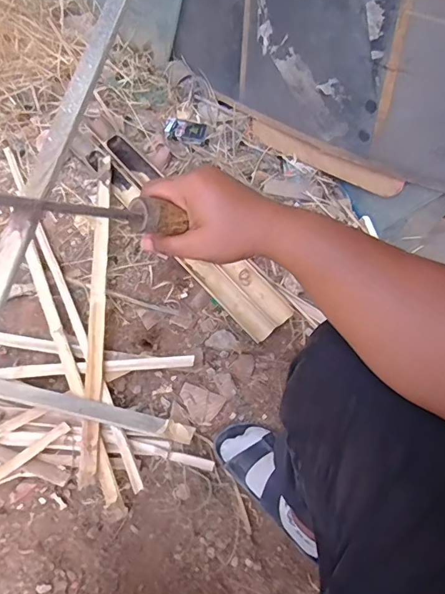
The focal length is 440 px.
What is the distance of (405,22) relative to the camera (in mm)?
735

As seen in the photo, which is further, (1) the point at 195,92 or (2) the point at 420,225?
(1) the point at 195,92

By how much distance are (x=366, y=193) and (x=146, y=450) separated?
718 mm

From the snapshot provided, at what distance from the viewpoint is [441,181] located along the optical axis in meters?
0.863

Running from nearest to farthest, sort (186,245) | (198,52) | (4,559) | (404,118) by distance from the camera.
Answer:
(186,245) → (4,559) → (404,118) → (198,52)

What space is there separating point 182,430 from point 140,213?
1.585 feet

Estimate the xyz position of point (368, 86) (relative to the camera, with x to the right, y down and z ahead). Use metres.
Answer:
(0.291, -0.419, 0.850)

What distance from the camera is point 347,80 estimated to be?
87.8 cm

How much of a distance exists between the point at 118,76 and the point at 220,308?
79.0cm

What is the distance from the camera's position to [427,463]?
13.85 inches

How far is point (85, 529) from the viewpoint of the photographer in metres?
0.736

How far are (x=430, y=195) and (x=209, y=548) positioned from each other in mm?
776

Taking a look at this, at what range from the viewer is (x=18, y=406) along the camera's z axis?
31.01 inches

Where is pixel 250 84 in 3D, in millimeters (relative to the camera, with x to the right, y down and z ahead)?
(74, -554, 1119)

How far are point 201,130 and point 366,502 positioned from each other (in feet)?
3.312

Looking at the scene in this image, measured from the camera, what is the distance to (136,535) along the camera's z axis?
73.2 cm

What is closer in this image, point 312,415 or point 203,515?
point 312,415

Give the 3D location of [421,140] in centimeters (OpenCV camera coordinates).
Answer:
(38.5, -30.3, 82.8)

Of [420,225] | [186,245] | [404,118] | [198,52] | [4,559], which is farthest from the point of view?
[198,52]

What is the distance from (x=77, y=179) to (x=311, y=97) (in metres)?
0.605

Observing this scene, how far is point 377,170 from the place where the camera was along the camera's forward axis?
36.86 inches

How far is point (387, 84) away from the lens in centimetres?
81.5

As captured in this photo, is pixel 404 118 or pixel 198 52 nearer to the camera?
pixel 404 118
